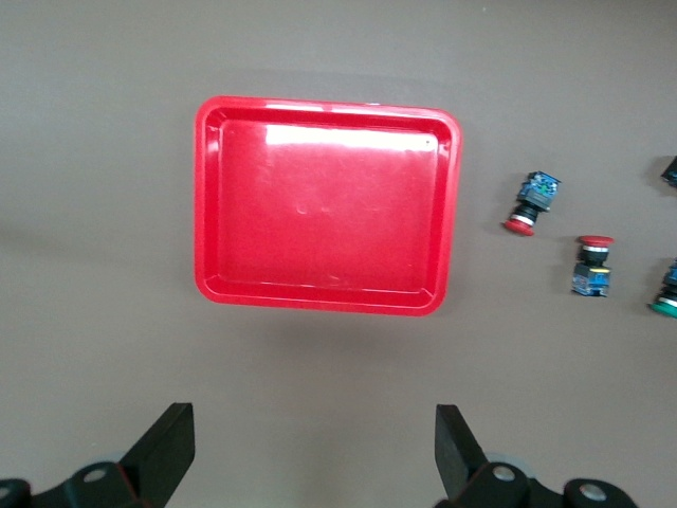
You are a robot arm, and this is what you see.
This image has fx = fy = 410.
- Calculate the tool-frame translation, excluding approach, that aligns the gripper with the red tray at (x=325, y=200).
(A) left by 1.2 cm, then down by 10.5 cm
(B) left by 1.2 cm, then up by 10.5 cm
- B
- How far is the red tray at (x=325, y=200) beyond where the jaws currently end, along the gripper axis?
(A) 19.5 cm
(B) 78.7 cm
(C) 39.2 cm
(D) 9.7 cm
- C
